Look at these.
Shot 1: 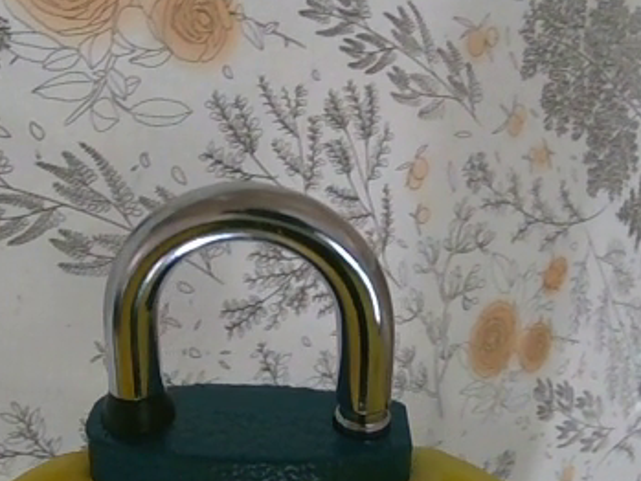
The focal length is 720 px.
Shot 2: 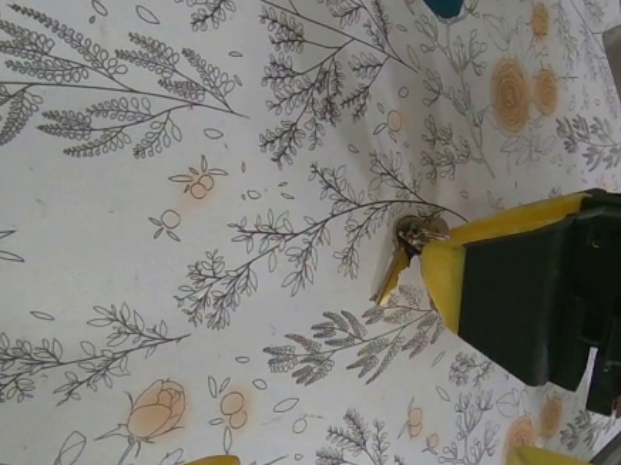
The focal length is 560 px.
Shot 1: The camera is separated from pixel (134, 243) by 7.5 centimeters.
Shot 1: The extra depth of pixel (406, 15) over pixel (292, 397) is 19.0 centimeters.
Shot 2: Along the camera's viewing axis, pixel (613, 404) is 17.2 centimeters out.
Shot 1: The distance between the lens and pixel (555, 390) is 41.1 centimeters.
